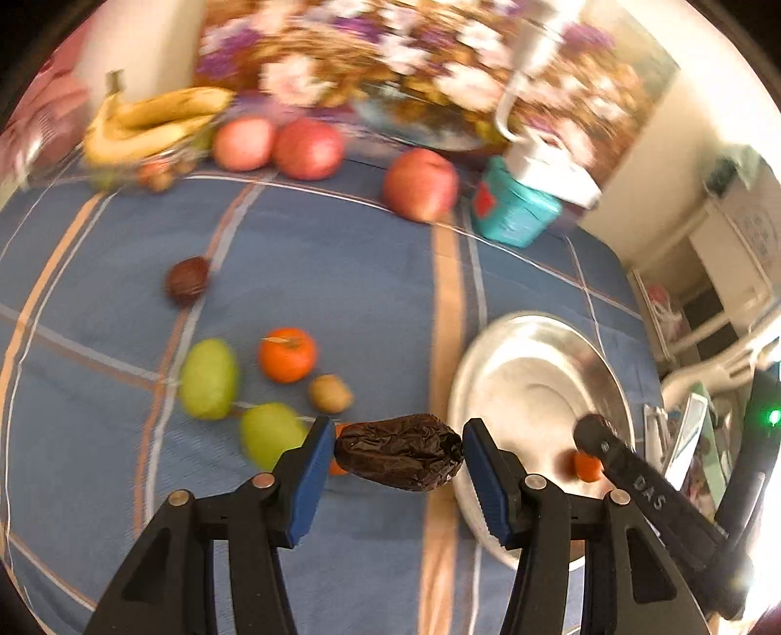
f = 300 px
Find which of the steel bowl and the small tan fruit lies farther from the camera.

steel bowl

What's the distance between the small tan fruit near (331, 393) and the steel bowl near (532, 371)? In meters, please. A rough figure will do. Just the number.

0.18

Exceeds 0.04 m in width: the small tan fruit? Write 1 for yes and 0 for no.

0

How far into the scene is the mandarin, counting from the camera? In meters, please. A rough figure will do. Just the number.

0.17

